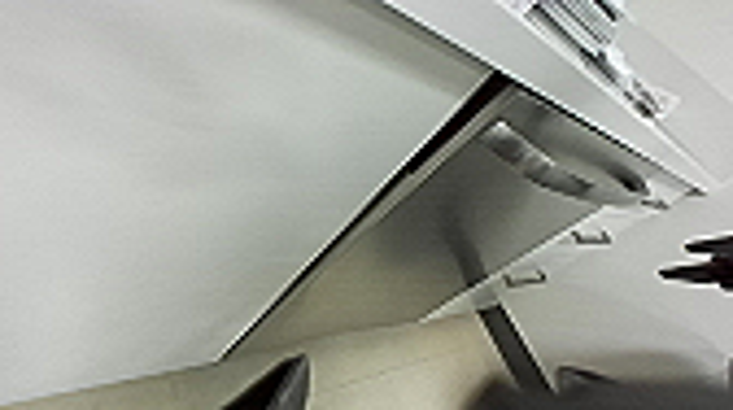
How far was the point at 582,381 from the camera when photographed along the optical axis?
0.116 m

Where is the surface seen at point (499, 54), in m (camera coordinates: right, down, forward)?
(0.104, -0.118, 0.310)

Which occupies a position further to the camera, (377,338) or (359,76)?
(377,338)

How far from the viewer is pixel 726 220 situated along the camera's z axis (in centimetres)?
106.5

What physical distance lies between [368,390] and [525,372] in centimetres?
71.9

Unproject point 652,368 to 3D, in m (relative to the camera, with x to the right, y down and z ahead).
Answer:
(0.869, 0.499, 1.201)

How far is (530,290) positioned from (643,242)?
0.401m

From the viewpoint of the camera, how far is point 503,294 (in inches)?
55.13

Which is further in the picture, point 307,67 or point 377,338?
point 377,338

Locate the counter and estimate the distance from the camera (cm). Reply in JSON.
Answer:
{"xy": [569, 67], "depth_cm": 35.8}

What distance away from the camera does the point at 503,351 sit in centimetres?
152.3

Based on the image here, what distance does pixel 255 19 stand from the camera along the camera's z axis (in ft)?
0.803

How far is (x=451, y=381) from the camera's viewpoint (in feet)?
4.145

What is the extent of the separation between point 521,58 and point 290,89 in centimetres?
18.9

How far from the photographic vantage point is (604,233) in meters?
1.152

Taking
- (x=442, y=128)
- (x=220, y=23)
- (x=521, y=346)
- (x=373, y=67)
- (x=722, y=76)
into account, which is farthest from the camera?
(x=521, y=346)

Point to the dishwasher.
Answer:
(482, 220)

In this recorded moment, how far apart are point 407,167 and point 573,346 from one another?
124.1 cm

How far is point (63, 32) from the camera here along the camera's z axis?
0.219m
